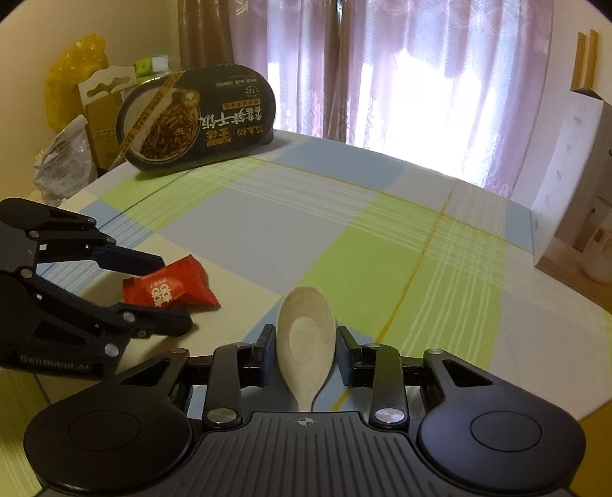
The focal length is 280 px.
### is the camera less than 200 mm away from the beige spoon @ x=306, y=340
yes

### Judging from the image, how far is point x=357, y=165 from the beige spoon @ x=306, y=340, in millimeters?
Somewhere around 270 mm.

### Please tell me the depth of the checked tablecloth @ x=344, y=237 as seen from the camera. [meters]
0.241 m, roughly.

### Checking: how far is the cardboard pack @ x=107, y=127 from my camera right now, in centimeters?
Approximately 76.7 cm.

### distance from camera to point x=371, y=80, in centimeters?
Approximately 95.7 cm.

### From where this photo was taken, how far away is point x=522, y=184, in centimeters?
About 82.5 cm.

